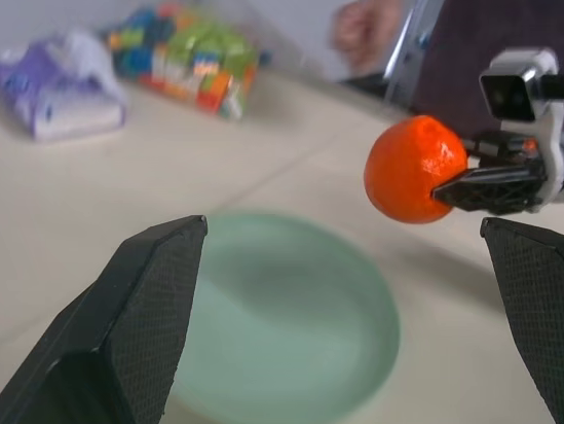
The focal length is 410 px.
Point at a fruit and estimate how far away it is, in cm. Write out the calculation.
Position in the image: (416, 155)
Edge pixels: (395, 219), (434, 118)
Size in the image = sqrt((434 - 395)^2 + (219 - 118)^2) = 108 px
Real size ≈ 7.9 cm
Distance = focal length * real size / size in the image = 410 * 7.9 / 108 = 30.0 cm
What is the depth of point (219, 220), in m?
0.345
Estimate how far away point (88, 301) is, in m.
0.063
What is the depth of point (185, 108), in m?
0.531
